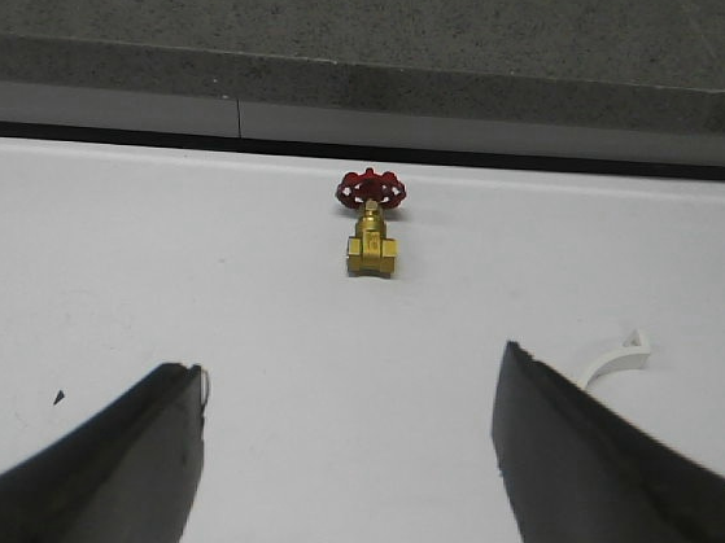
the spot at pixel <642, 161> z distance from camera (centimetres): 53.1
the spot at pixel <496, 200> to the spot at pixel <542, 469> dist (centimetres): 43.4
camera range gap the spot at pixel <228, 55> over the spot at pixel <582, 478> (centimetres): 35.9
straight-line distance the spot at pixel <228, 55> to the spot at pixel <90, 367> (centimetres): 23.2
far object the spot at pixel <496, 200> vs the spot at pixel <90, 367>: spot at pixel <496, 200>
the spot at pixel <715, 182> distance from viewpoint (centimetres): 55.9
